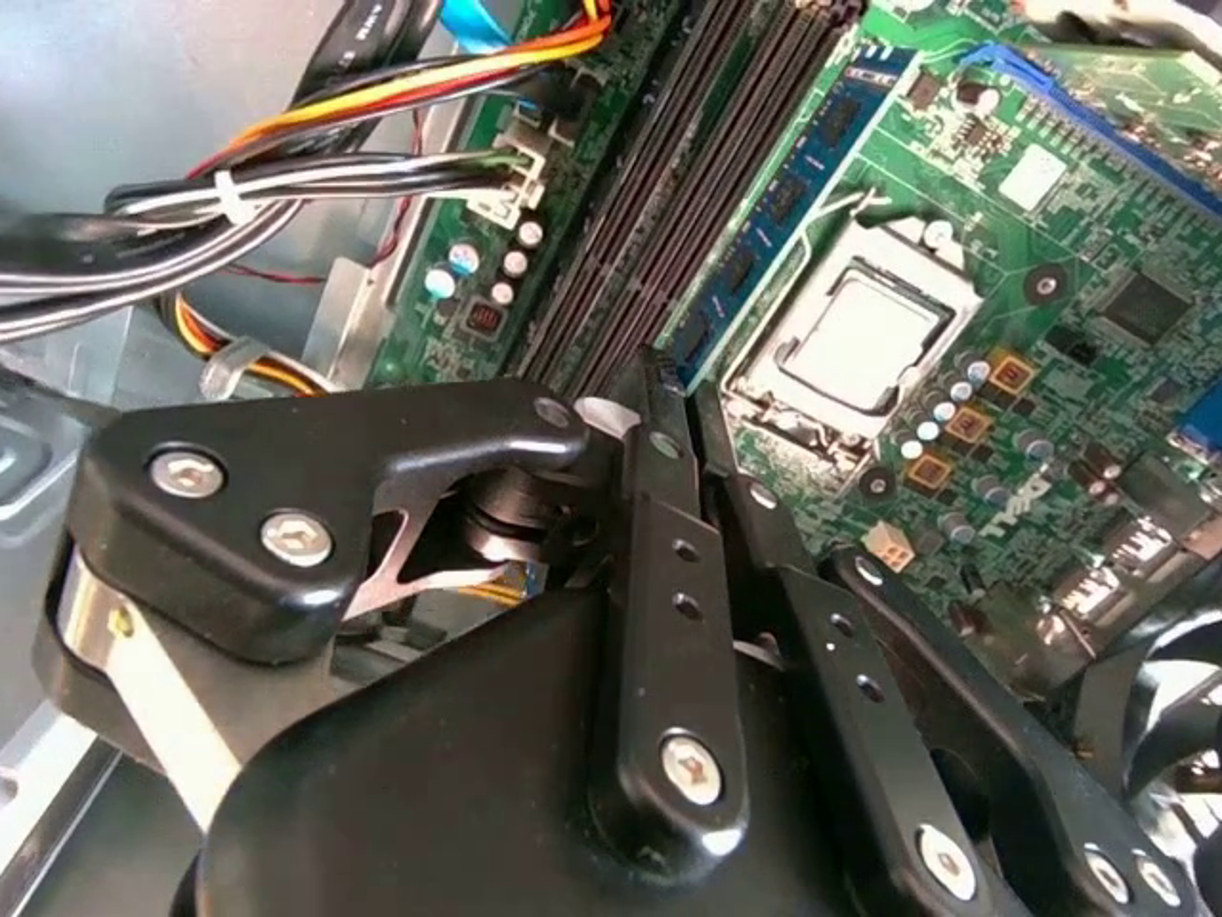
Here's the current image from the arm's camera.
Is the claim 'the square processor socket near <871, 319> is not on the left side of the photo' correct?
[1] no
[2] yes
[2] yes

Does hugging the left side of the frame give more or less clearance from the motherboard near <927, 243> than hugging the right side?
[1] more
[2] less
[1] more

